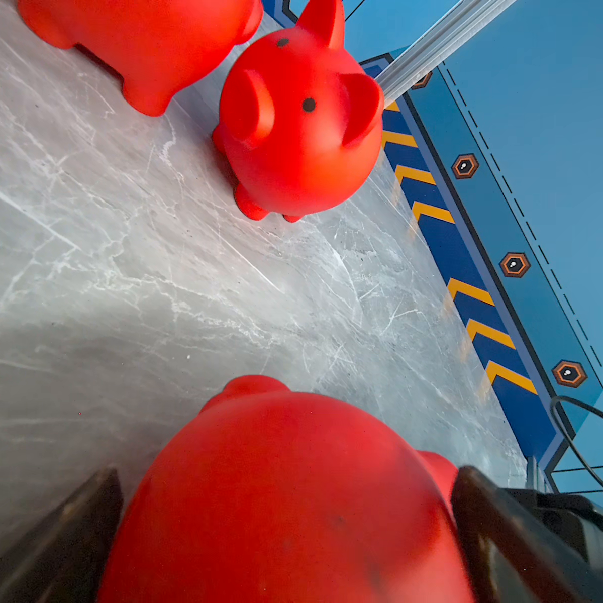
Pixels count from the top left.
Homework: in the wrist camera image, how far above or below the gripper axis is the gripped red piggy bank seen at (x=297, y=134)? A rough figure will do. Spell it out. up: eight centimetres
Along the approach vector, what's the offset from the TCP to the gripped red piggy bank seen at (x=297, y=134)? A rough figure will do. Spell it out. thirteen centimetres
